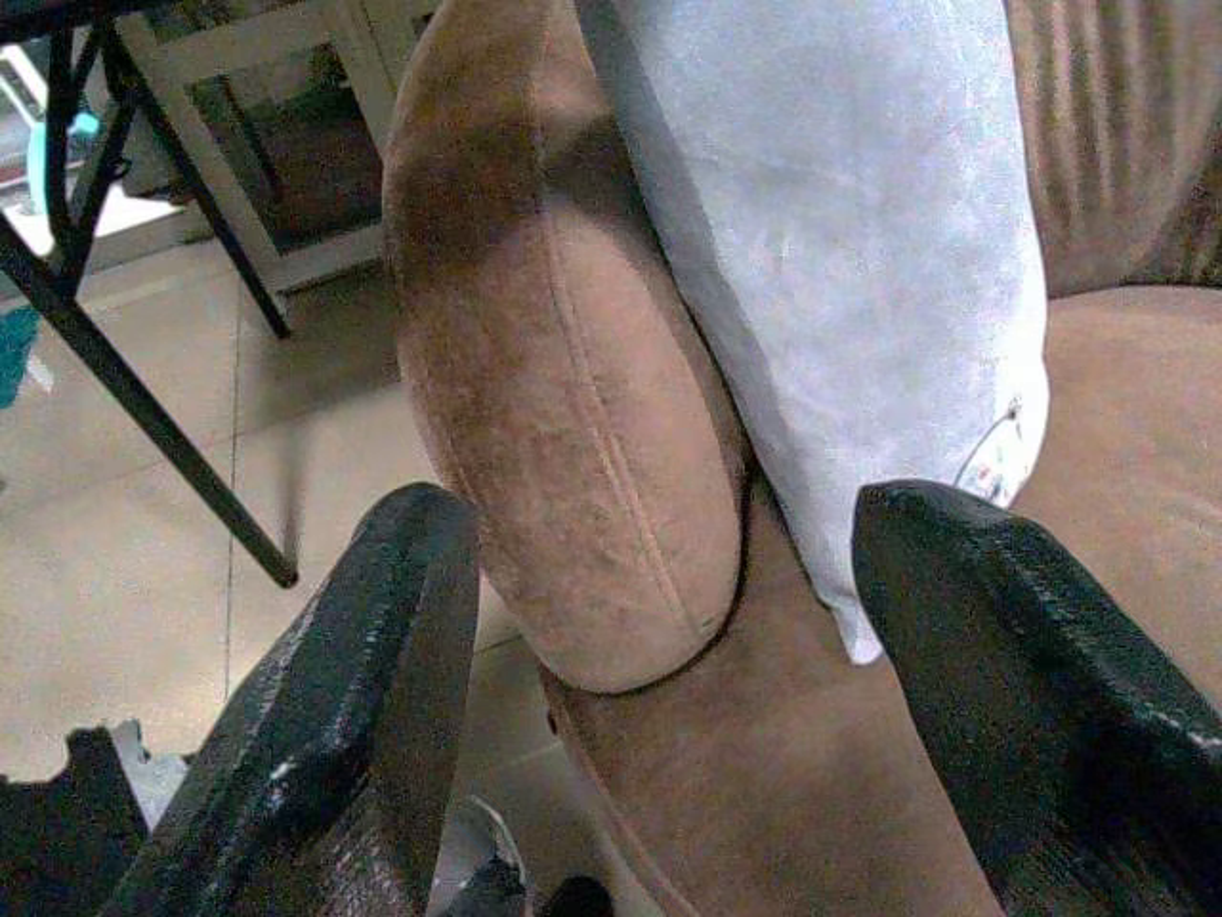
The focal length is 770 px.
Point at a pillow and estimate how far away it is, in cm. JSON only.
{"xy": [825, 148], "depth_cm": 29.3}
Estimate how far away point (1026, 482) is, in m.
0.464
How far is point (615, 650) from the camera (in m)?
0.393
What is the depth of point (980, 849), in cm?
7.7
